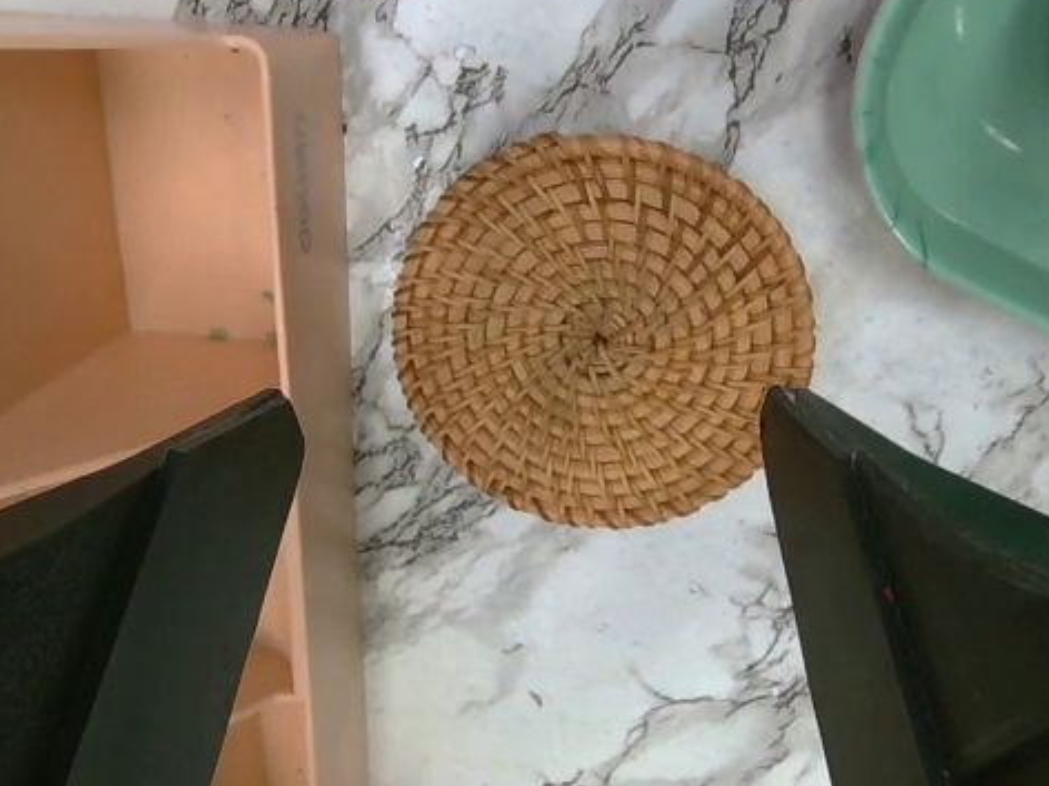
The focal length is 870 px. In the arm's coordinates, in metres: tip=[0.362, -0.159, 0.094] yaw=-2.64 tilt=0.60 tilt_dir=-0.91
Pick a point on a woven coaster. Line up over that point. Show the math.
Woven coaster: pixel (603, 305)
Spot straight below the gripper: (570, 294)
Offset right in the image ≈ 0.009 m
Offset up in the image ≈ -0.003 m
Image right, in the arm's axes = (cos(yaw), sin(yaw)) = (cos(-2.64), sin(-2.64)) = (-0.877, -0.481)
Image up, in the arm's axes = (-sin(yaw), cos(yaw)) = (0.481, -0.877)
Move = offset right × image right + offset up × image up = 0.009 × (-0.877, -0.481) + (-0.003) × (0.481, -0.877) = (-0.009, -0.002) m
Target = tip + move = (0.362, -0.159) + (-0.009, -0.002) = (0.353, -0.161) m
Distance to move = √((-0.009)² + (-0.002)²) = 0.009 m
Lined up before moving (within 0.02 m)? 0.009 < 0.02, so yes
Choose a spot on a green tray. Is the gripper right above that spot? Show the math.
Green tray: pixel (994, 178)
Spot straight below the gripper: (570, 294)
Offset right in the image ≈ 0.099 m
Offset up in the image ≈ 0.030 m
Image right, in the arm's axes = (cos(yaw), sin(yaw)) = (cos(-2.64), sin(-2.64)) = (-0.877, -0.481)
Image up, in the arm's axes = (-sin(yaw), cos(yaw)) = (0.481, -0.877)
Move = offset right × image right + offset up × image up = 0.099 × (-0.877, -0.481) + 0.030 × (0.481, -0.877) = (-0.072, -0.074) m
Target = tip + move = (0.362, -0.159) + (-0.072, -0.074) = (0.290, -0.233) m
Distance to move = √((-0.072)² + (-0.074)²) = 0.103 m
Lined up (within 0.02 m)? 0.103 ≥ 0.02, so no
